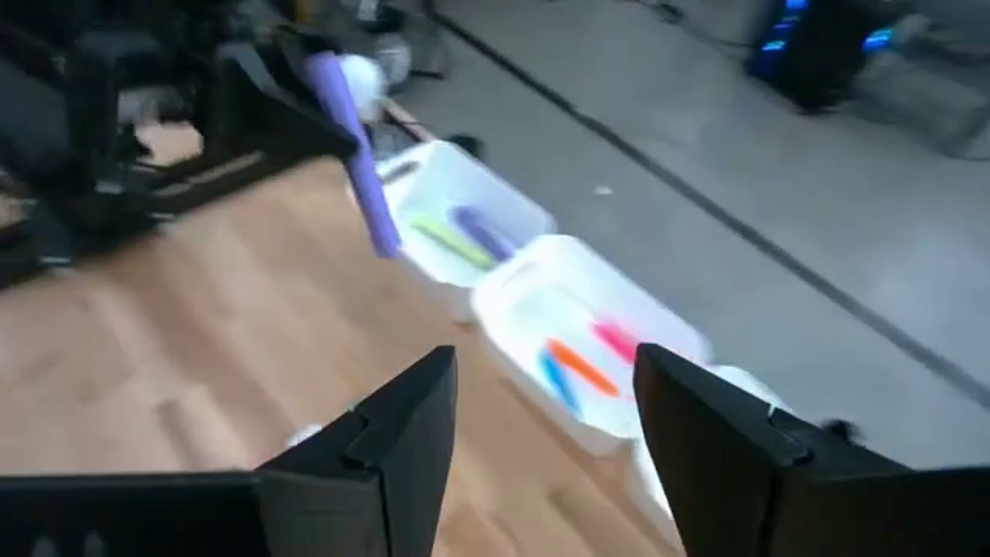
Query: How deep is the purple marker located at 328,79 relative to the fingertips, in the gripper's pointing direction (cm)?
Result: 21.3 centimeters.
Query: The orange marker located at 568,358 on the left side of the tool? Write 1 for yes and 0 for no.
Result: 0
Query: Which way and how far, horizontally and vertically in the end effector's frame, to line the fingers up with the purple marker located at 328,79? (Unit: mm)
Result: Left 111 millimeters; up 63 millimeters.
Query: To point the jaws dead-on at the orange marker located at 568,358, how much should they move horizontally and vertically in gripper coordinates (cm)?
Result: Right 5.8 centimeters; down 20.5 centimeters.
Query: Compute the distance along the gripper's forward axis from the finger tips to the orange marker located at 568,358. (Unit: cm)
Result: 36.7 centimeters.
